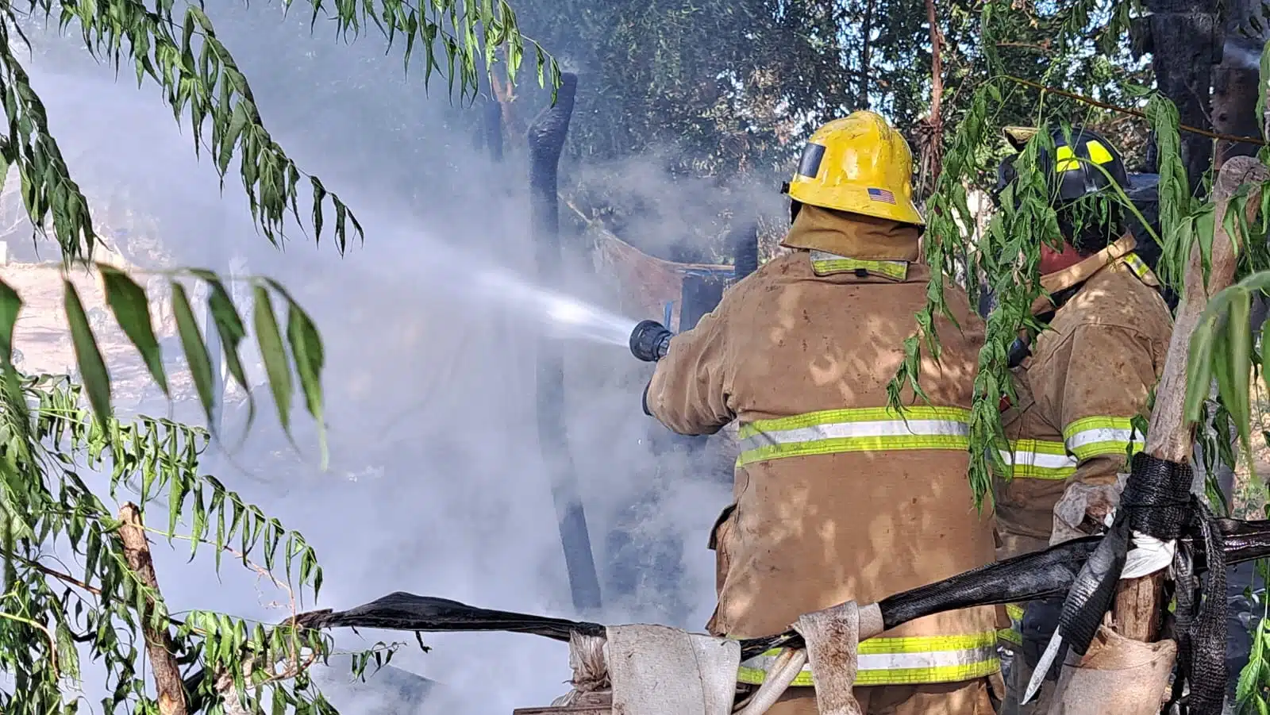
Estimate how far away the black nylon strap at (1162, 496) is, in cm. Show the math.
Edges: (1157, 457), (1157, 538)
True span: about 11.7 cm
Span in the image = 538 - 457 = 81 px
Focal length: about 1260 px
Distance from the camera = focal length * true span / span in the image = 1260 * 11.7 / 81 = 182.0 cm
